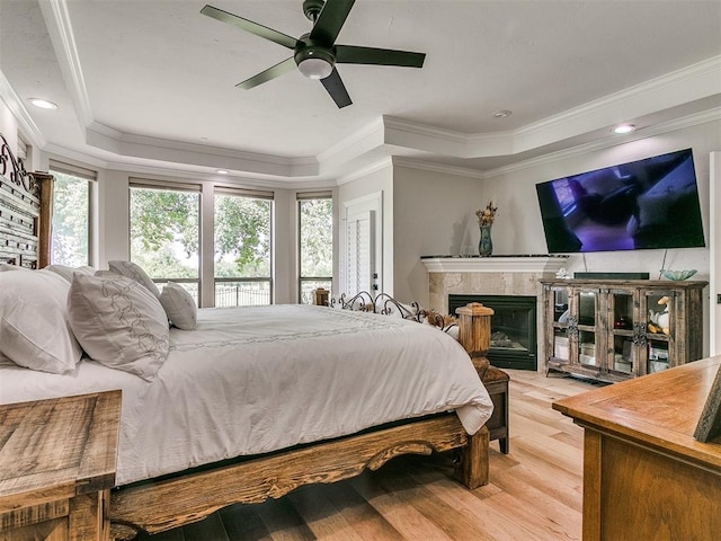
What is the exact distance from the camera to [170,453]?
4.51 feet

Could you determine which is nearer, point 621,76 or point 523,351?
point 621,76

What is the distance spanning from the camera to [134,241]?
5.07 metres

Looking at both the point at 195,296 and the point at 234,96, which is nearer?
the point at 234,96

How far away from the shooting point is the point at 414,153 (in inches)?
174

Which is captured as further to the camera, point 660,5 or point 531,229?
point 531,229

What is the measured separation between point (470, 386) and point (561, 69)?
261 centimetres

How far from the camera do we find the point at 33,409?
108 centimetres

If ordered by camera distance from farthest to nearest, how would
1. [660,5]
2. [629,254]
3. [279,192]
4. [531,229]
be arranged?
1. [279,192]
2. [531,229]
3. [629,254]
4. [660,5]

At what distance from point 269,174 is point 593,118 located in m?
3.87

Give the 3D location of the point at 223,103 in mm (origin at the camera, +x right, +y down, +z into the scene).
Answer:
(-1280, -1565, 3686)

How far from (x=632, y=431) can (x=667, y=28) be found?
2.97 meters

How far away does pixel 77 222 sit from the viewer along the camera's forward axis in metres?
4.63

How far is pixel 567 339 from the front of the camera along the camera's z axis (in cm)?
405

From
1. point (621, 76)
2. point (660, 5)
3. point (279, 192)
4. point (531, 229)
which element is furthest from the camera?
point (279, 192)

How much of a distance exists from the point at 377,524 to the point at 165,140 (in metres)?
4.65

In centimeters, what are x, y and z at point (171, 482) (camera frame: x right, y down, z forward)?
(-68, 77, 143)

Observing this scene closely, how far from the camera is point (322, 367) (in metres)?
1.69

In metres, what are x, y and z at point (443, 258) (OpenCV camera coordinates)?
(0.98, -0.14, 4.67)

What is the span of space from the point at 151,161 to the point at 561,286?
16.0ft

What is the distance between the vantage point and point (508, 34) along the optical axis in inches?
103

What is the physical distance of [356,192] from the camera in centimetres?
544

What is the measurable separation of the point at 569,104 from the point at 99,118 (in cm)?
463
